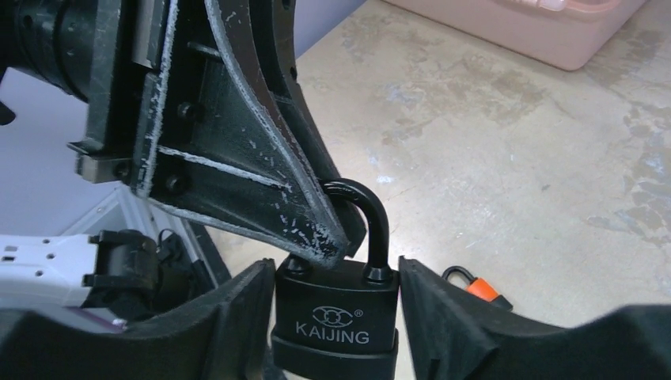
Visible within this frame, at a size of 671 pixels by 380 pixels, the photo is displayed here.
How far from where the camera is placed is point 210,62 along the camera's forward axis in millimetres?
128

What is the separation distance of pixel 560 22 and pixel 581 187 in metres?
0.187

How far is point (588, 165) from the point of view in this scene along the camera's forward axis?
1.273ft

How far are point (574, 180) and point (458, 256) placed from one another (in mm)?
156

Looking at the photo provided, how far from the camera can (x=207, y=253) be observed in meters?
0.515

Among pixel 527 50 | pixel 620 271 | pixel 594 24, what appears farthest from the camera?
pixel 527 50

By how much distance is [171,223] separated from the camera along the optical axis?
562 millimetres

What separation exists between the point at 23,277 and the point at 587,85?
656mm

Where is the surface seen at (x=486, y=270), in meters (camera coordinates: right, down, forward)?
(0.158, 0.083, 0.376)

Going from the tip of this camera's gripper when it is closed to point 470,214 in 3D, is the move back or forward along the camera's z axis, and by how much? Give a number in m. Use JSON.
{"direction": "forward", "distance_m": 0.260}

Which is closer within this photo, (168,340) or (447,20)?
(168,340)

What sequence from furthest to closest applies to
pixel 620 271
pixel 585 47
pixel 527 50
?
1. pixel 527 50
2. pixel 585 47
3. pixel 620 271

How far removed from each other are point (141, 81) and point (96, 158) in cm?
3.2

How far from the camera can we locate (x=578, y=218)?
14.46 inches

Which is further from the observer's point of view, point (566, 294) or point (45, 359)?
point (566, 294)

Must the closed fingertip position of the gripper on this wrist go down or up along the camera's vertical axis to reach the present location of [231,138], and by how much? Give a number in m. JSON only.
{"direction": "up", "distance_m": 0.048}

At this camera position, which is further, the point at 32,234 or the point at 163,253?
the point at 32,234

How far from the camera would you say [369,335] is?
13.4cm

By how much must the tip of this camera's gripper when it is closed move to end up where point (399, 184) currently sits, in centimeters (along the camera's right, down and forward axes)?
(7.9, -3.9, 30.9)

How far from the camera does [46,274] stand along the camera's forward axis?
32.9 cm

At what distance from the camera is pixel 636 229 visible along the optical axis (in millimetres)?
345

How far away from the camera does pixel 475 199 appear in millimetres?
414

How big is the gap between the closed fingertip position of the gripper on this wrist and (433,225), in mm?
293

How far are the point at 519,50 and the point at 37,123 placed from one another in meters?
0.714

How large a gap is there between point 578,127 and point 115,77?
0.469 meters

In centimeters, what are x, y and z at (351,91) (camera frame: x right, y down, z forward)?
(1.6, -16.9, 56.3)

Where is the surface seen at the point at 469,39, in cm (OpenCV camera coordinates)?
(19.7, -23.9, 52.7)
